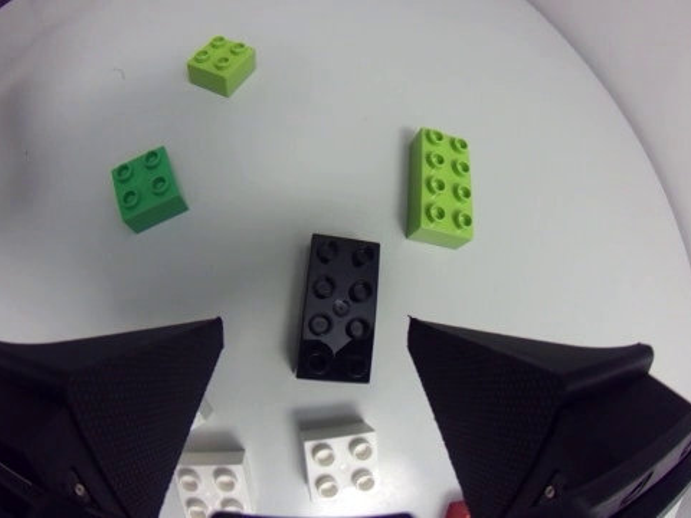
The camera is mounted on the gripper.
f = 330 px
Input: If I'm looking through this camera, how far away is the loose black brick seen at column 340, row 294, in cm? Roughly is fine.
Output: approx. 14 cm
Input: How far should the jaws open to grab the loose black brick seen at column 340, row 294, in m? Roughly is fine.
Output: approx. 0.03 m
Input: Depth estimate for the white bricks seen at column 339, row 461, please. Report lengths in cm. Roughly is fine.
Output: approx. 12 cm
